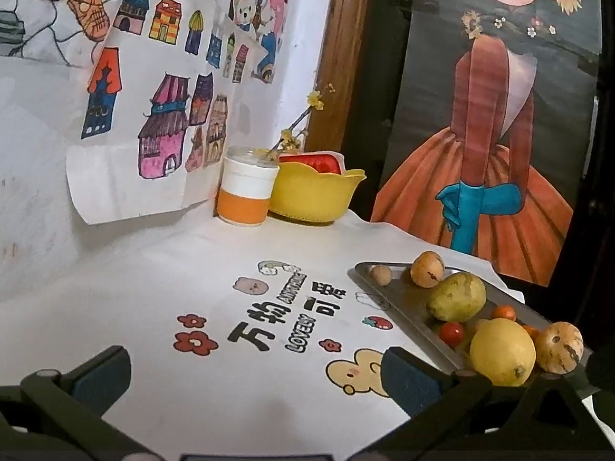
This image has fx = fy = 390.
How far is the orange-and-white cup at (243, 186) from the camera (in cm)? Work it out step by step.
True span ~ 7.6 cm
Edge pixels: (221, 180), (271, 194)
Span in pixels = sqrt((271 - 221)**2 + (194 - 180)**2) = 52 px
Distance = focal length * true span / span in pixels = 390 * 7.6 / 52 = 57.0 cm
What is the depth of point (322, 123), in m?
0.777
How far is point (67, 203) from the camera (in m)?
0.295
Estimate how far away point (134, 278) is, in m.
0.338
